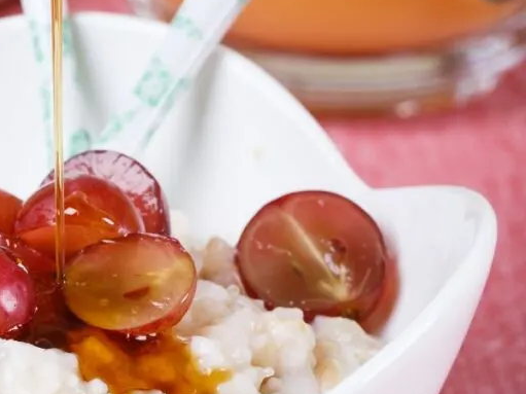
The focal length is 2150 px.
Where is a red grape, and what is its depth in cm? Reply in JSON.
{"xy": [314, 256], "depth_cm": 31.6}
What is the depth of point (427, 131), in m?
0.418
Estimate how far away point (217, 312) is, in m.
0.304
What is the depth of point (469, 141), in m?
0.415
